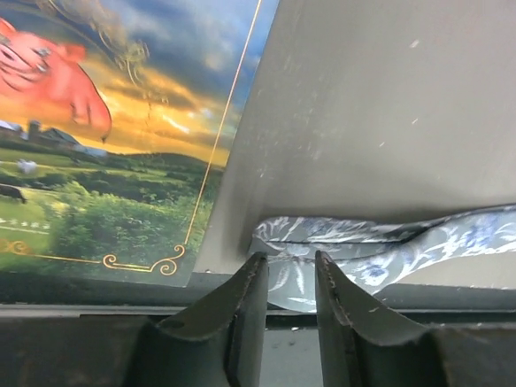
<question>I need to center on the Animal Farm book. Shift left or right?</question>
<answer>left</answer>
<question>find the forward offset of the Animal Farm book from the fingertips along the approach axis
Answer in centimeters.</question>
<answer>3.3 centimetres</answer>
